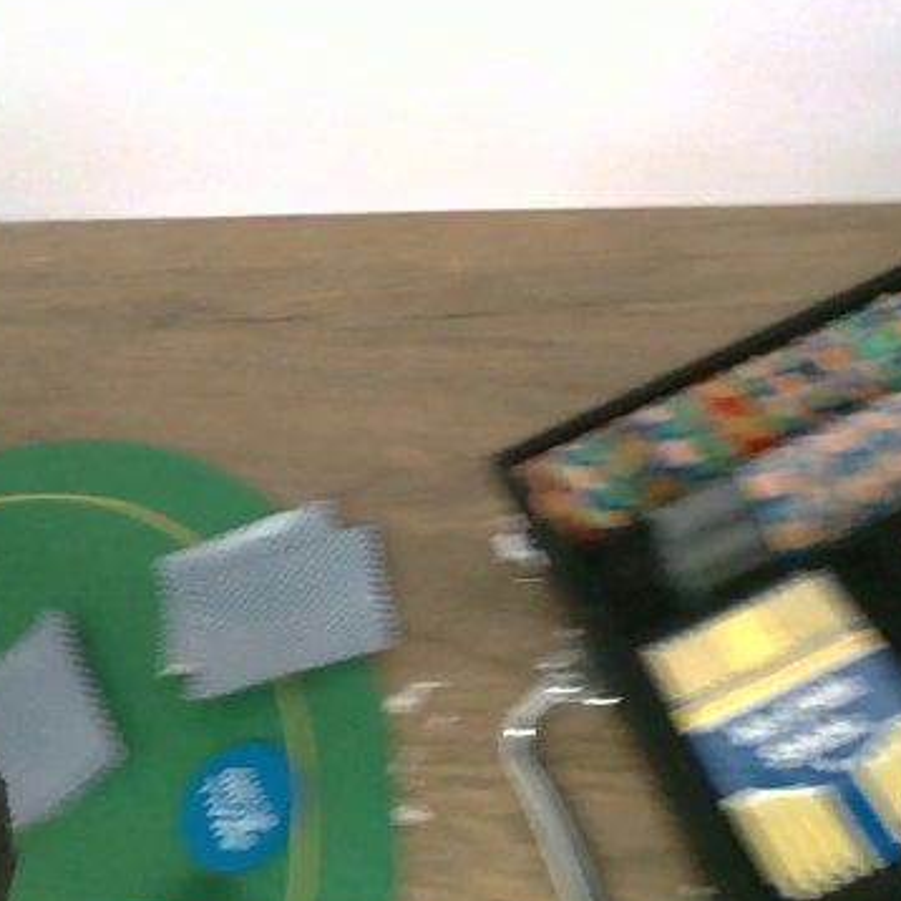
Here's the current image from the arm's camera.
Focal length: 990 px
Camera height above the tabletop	13.4 in
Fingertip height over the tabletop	9.7 in
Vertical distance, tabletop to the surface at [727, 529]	1.5 in
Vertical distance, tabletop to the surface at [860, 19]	3.8 in
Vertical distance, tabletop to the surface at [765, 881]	1.0 in
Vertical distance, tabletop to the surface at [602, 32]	4.0 in
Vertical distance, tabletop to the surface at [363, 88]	3.2 in
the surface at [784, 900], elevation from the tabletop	0.9 in
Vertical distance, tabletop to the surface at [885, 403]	1.7 in
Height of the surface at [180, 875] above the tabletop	0.0 in
